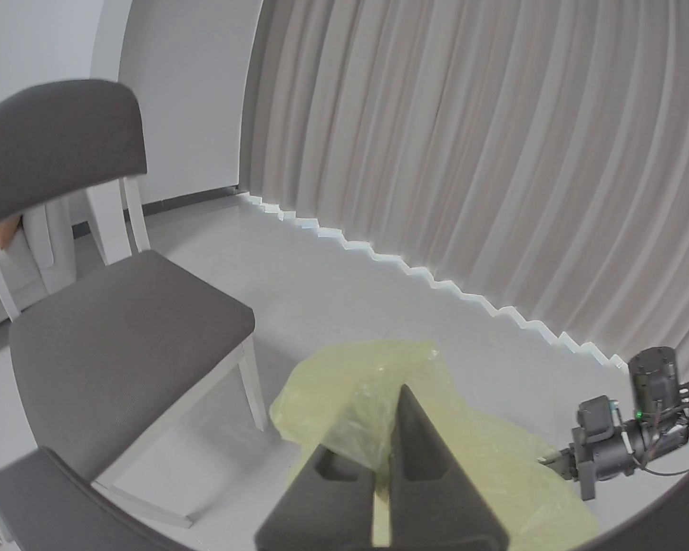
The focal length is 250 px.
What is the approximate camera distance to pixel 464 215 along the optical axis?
3.778 feet

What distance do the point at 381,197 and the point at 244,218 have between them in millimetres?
1005

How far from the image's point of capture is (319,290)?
3.891 feet

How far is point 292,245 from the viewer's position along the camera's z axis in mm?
1522

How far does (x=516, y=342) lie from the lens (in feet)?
3.432

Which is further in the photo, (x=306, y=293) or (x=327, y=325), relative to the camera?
(x=306, y=293)

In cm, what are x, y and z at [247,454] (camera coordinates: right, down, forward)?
(-26.6, 47.0, 55.5)

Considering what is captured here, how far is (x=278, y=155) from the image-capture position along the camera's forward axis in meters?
1.673

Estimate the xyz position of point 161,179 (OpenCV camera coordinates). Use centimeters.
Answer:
(-130.7, -64.2, 145.5)

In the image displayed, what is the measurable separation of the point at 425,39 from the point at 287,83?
0.973 meters

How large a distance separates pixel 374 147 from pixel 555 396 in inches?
61.29

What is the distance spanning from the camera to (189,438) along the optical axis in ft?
1.802

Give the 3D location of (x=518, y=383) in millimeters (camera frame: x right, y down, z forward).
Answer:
(710, 469, 833)

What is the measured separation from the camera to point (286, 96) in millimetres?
1449

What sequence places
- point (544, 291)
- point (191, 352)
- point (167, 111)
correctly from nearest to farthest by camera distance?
1. point (191, 352)
2. point (544, 291)
3. point (167, 111)

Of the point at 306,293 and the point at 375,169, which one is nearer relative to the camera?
the point at 306,293

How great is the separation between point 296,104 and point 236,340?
5.323 feet

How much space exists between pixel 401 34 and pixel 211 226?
162.8 centimetres

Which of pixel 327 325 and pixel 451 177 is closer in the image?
pixel 327 325

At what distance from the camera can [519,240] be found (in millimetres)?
1048

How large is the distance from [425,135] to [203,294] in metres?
1.265

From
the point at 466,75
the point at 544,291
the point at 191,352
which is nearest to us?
the point at 191,352

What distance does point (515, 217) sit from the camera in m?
1.031
